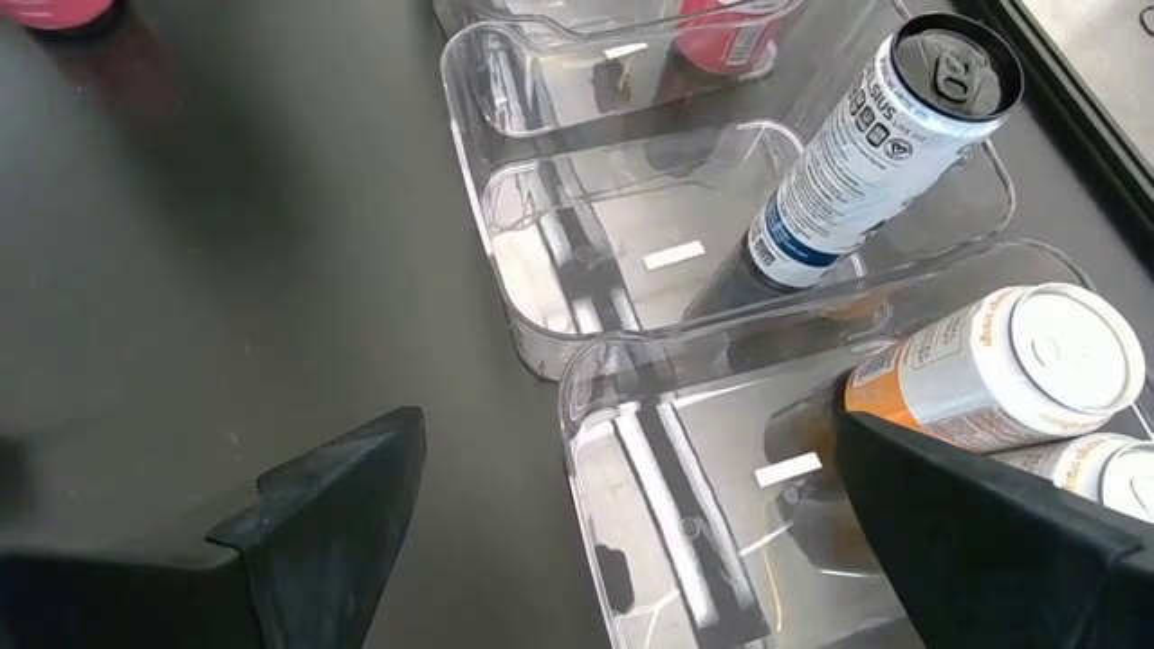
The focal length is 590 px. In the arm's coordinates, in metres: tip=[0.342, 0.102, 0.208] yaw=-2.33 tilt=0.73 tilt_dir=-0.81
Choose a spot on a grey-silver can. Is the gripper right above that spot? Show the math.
Grey-silver can: at (866, 154)
Spot straight below the gripper: (583, 507)
Gap right in the picture ≈ 0.118 m
Gap up in the picture ≈ 0.141 m
Picture right, in the arm's axes = (cos(yaw), sin(yaw)) = (cos(-2.33), sin(-2.33)) = (-0.688, -0.725)
Picture up, in the arm's axes = (-sin(yaw), cos(yaw)) = (0.725, -0.688)
Move = gap right × picture right + gap up × picture up = 0.118 × (-0.688, -0.725) + 0.141 × (0.725, -0.688) = (0.021, -0.183) m
Goal = tip + move = (0.342, 0.102) + (0.021, -0.183) = (0.363, -0.081) m
Distance to move = √(0.021² + (-0.183)²) = 0.184 m
Lined up (within 0.02 m)? 0.184 ≥ 0.02, so no
